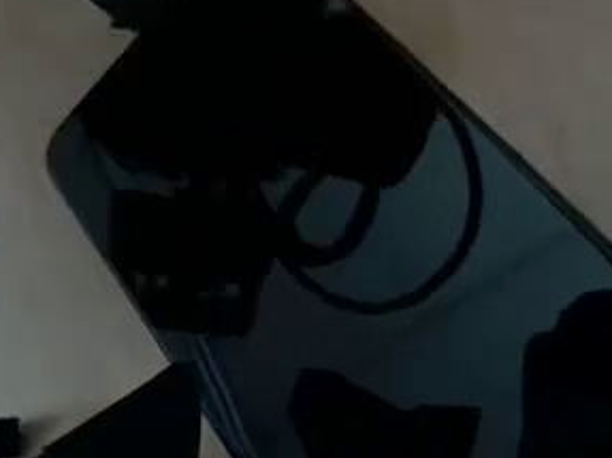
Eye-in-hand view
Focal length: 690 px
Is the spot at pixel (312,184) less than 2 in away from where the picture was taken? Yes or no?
no
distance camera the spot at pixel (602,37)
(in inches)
5.2
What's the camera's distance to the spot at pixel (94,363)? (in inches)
6.4
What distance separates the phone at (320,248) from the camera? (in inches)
5.6
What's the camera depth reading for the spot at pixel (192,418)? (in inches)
3.7
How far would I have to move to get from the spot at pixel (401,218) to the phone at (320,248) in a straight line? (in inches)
0.7
